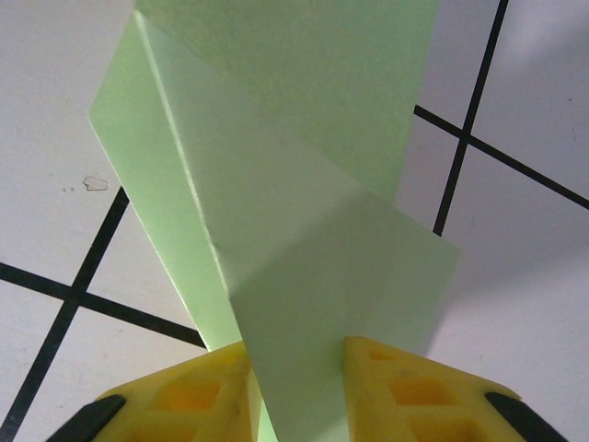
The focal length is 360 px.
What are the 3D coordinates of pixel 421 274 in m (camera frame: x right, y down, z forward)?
(0.044, 0.017, 0.126)

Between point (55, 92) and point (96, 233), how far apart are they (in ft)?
0.137

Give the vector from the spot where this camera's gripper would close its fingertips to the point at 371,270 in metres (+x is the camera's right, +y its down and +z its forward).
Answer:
(0.022, -0.020, 0.019)

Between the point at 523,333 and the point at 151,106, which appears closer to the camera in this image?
the point at 151,106

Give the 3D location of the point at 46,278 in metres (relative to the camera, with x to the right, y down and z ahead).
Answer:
(-0.066, 0.014, 0.096)

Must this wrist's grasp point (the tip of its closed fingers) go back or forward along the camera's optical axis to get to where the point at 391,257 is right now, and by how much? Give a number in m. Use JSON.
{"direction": "forward", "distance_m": 0.027}

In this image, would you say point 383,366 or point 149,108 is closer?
point 383,366

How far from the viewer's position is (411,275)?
12.4 cm

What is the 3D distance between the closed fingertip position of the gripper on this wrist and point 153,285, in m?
0.047

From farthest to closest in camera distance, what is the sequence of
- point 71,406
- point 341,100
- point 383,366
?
1. point 341,100
2. point 71,406
3. point 383,366

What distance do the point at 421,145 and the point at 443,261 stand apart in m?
0.043

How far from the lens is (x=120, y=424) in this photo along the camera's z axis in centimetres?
5.7

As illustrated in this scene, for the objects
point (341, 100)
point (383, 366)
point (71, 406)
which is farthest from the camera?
point (341, 100)

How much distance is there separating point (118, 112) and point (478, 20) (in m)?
0.142

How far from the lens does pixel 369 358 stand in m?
0.078

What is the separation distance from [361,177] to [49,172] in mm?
94

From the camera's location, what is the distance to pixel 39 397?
0.305ft

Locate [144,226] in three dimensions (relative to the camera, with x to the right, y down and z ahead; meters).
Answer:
(-0.043, 0.001, 0.104)

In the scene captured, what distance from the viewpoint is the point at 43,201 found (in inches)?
3.86

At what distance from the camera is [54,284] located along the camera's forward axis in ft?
0.317

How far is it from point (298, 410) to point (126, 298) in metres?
0.056

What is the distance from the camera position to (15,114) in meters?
0.098

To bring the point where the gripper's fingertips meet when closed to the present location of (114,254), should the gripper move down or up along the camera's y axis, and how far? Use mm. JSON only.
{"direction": "up", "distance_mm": 26}

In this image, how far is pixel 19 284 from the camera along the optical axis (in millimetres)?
95

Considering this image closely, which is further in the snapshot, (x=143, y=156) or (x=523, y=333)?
(x=523, y=333)

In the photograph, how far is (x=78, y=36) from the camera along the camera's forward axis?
4.13 inches

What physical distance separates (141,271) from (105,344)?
0.85 inches
